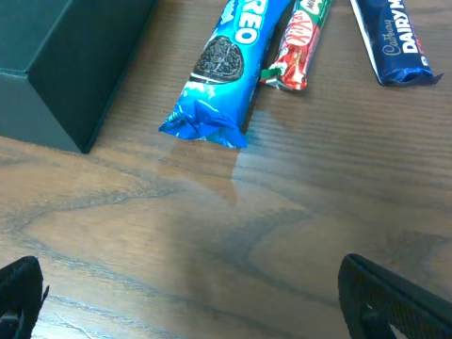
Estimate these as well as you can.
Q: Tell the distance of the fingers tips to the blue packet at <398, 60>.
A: ~218 millimeters
